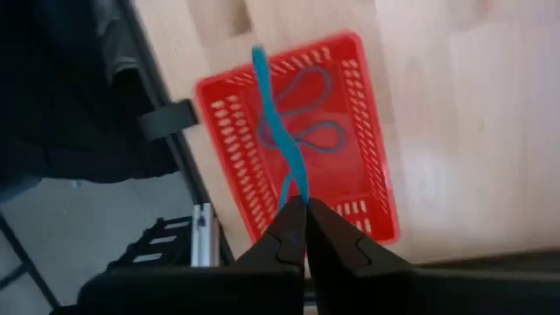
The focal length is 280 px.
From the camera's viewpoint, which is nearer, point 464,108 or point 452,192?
point 464,108

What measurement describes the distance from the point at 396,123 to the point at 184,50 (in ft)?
0.622

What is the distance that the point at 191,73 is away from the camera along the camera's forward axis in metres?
0.246

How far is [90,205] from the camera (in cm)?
125.5

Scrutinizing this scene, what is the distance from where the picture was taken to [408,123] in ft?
0.765

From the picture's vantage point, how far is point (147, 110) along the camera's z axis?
26.6 centimetres

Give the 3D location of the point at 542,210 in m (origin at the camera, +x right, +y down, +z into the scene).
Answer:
(0.222, 0.044, 0.239)

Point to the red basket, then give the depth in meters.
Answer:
[351, 131], 0.240 meters

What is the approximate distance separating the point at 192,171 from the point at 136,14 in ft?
0.476

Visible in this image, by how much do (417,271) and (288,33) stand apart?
0.219 m

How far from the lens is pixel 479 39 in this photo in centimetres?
20.6

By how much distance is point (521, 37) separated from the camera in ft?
0.662

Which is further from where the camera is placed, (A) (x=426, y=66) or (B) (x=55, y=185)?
(B) (x=55, y=185)

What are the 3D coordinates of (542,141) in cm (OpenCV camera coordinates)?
(20.6, -1.4, 22.2)

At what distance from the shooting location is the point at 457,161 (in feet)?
0.777

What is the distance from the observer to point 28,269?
4.780ft

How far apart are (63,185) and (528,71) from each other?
155.2cm

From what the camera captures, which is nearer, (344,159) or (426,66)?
(426,66)

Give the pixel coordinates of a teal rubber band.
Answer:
[279,131]
